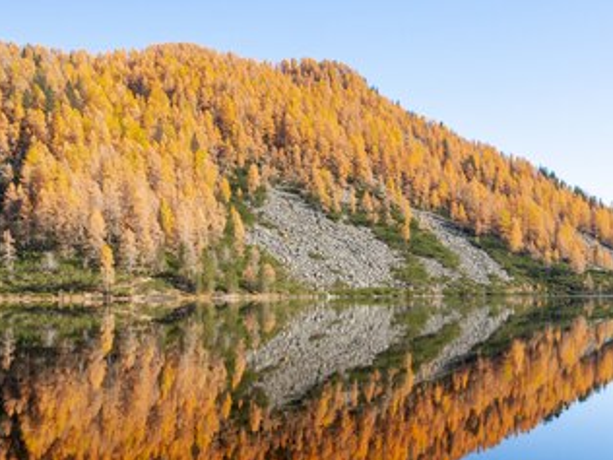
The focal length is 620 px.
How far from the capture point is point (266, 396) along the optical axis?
2425 cm

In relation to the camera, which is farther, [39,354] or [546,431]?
[39,354]

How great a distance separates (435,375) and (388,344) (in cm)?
1349

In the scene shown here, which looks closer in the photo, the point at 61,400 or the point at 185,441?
the point at 185,441

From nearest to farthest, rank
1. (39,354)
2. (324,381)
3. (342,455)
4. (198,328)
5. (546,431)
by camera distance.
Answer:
(342,455) → (546,431) → (324,381) → (39,354) → (198,328)

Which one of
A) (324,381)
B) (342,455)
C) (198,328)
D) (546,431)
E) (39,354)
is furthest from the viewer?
(198,328)

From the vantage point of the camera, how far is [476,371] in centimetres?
3094

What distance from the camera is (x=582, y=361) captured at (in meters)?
35.7

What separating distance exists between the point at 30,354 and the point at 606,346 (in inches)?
1498

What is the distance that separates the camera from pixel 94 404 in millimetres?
22242

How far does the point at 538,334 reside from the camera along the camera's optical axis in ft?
166

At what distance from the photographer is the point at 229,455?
16.4 m

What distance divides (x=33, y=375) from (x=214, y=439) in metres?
14.4

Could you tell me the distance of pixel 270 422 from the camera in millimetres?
20084

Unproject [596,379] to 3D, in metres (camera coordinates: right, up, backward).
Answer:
(13.88, -7.22, -30.07)

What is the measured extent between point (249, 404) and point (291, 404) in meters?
1.61

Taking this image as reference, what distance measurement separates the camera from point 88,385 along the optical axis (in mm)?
25958

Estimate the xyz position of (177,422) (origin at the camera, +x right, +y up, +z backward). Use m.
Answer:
(-4.30, -6.40, -20.02)

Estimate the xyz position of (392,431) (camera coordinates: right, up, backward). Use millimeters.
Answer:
(2702, -6370, -19265)

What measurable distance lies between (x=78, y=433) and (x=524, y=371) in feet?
72.8

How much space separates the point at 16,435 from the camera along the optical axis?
17.8 m

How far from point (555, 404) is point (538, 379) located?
4936 mm

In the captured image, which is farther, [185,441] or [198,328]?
[198,328]
